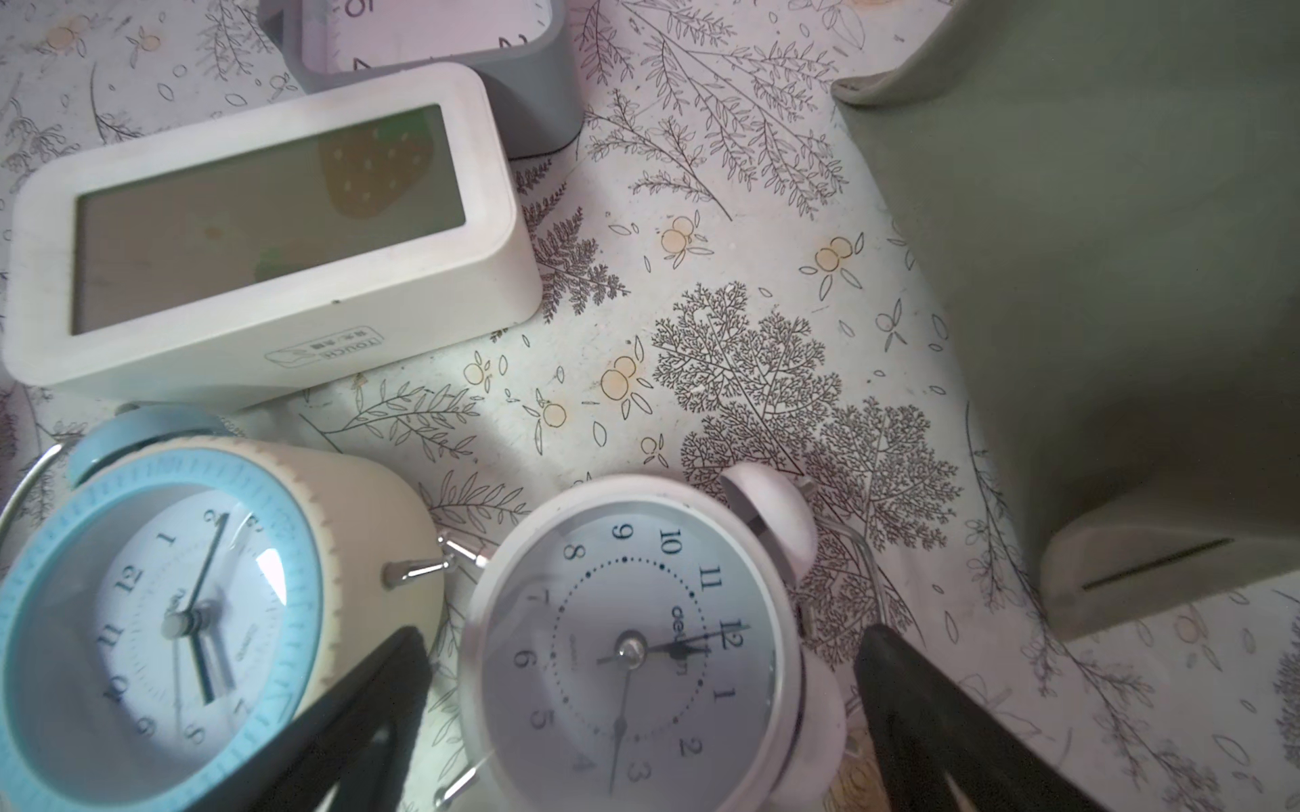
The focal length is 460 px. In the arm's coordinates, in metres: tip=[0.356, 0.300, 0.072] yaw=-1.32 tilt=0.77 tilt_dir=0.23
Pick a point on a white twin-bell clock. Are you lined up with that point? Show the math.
White twin-bell clock: pixel (627, 654)
Where the gripper would land if lowered straight down: (644, 648)
Error right in the image ≈ -0.003 m
Error up in the image ≈ -0.001 m
Image right, in the arm's axes = (cos(yaw), sin(yaw)) = (cos(-1.32), sin(-1.32)) = (0.248, -0.969)
Image up, in the arm's axes = (-sin(yaw), cos(yaw)) = (0.969, 0.248)
Move = error right × image right + error up × image up = -0.003 × (0.248, -0.969) + (-0.001) × (0.969, 0.248) = (-0.002, 0.003) m
Goal = tip + move = (0.356, 0.300) + (-0.002, 0.003) = (0.354, 0.303) m
Length of the move = √((-0.002)² + 0.003²) = 0.004 m
Lined up (within 0.02 m)? 0.004 < 0.02, so yes
